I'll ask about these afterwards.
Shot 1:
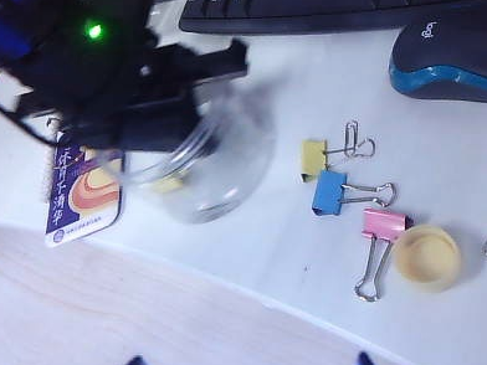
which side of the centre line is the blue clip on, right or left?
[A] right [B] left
A

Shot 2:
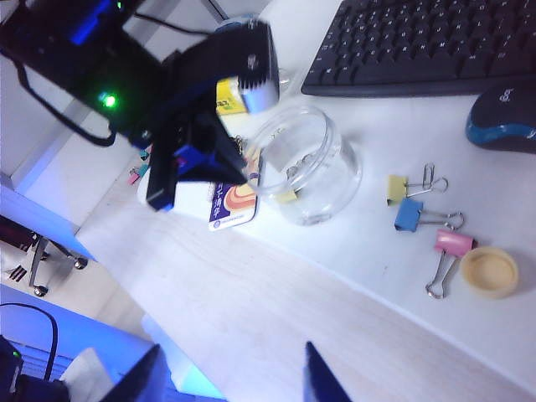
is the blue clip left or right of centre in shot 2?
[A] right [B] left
A

